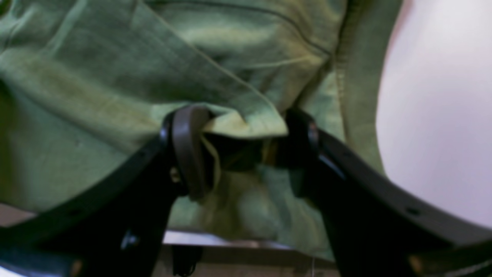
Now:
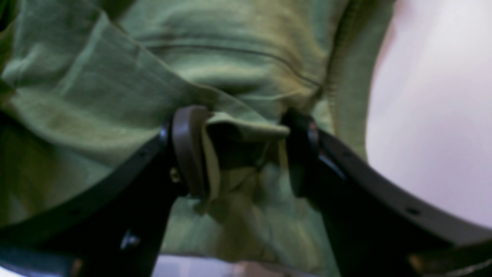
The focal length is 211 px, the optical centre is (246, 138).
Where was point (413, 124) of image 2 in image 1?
[431, 90]
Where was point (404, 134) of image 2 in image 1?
[421, 102]
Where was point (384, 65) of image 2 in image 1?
[401, 25]
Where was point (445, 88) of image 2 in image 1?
[467, 51]
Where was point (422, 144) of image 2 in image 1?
[440, 112]
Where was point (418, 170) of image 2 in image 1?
[435, 140]
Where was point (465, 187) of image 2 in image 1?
[485, 158]
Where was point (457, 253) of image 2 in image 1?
on the gripper
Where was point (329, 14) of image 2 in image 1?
out of view
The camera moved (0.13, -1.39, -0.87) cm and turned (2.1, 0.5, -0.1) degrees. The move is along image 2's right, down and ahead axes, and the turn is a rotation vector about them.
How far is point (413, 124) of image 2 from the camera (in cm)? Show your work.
Match in image 1: (431, 90)
Lens distortion: small
Without the rotation = (431, 90) rotated by (-2.1, -0.5, 0.1) degrees = (426, 99)
Disparity in y = 99 - 124 = -25 px
Pixels from centre = 99 - 138 = -39 px
Depth = (focal length × move down - pixels from centre × move ahead) / disparity = (211 × (-1.39) - (-39) × (-0.87)) / (-25) = (-293.29 - 33.93) / (-25) = -327.22 / (-25) = 13.1 cm
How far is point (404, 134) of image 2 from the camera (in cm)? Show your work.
Match in image 1: (421, 102)
Lens distortion: small
Without the rotation = (421, 102) rotated by (-2.1, -0.5, 0.1) degrees = (417, 110)
Disparity in y = 110 - 134 = -24 px
Pixels from centre = 110 - 138 = -28 px
Depth = (focal length × move down - pixels from centre × move ahead) / disparity = (211 × (-1.39) - (-28) × (-0.87)) / (-24) = (-293.29 - 24.36) / (-24) = -317.65 / (-24) = 13.2 cm
